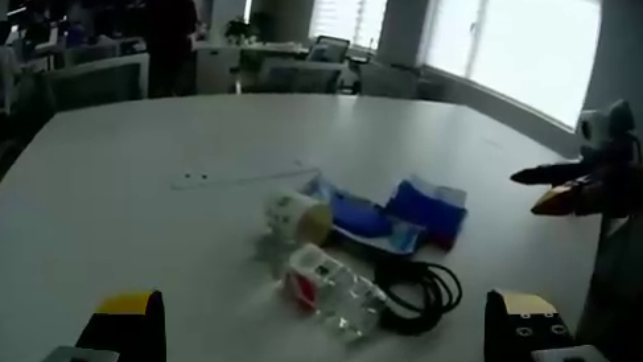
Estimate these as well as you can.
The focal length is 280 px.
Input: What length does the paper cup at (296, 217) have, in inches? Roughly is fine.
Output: 4 in.
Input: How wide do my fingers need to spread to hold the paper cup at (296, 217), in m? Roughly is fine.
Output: 0.06 m.
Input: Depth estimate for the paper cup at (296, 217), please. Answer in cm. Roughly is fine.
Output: 36 cm.
